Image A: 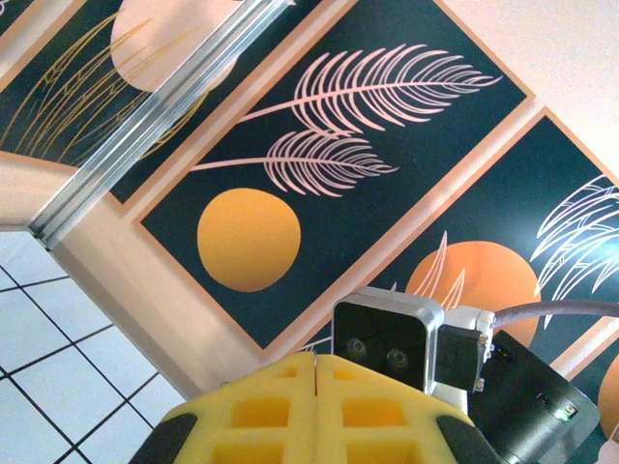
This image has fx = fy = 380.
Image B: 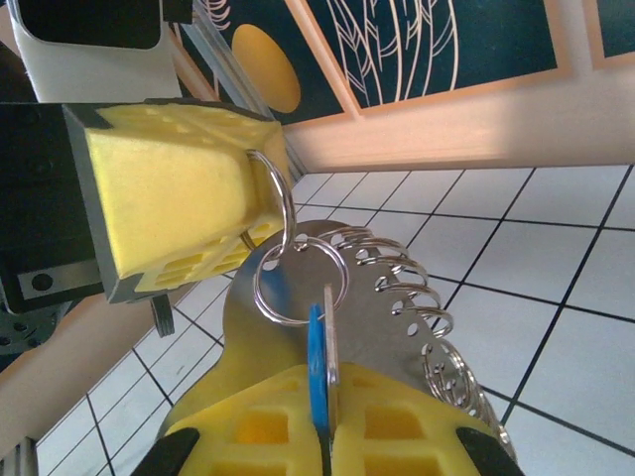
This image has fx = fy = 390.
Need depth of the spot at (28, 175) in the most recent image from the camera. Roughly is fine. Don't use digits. twelve centimetres
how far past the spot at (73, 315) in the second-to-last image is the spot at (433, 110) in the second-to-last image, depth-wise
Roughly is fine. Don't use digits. ten centimetres
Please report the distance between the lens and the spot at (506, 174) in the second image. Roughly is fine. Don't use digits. fifty-two centimetres
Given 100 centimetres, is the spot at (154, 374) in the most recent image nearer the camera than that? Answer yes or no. yes
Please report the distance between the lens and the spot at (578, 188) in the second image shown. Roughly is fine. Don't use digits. forty-three centimetres
